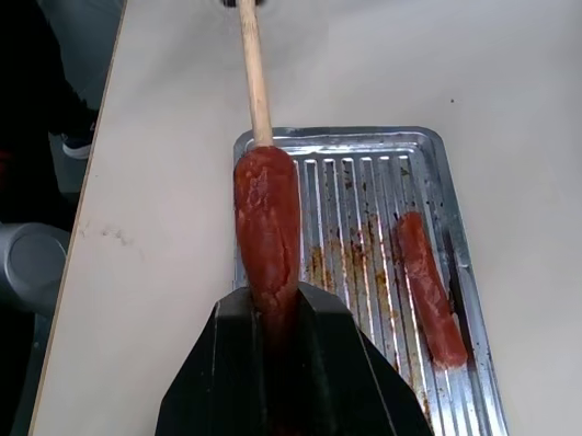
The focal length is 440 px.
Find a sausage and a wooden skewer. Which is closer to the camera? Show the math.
Sausage: pixel (442, 334), depth ≈ 24.3 cm
Wooden skewer: pixel (260, 103), depth ≈ 11.1 cm
Comparison: 11.1 < 24.3
Closer to the camera: wooden skewer
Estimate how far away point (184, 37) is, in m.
0.359
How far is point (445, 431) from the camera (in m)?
0.232
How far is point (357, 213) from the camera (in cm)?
28.1
